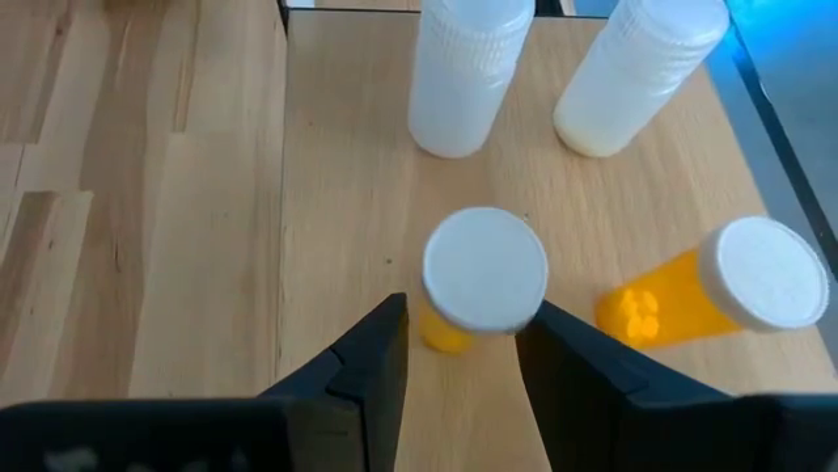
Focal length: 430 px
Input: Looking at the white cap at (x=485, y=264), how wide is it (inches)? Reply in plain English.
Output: 1.0 inches, roughly.
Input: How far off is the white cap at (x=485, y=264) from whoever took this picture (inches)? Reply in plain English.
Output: Its depth is about 3.4 inches.
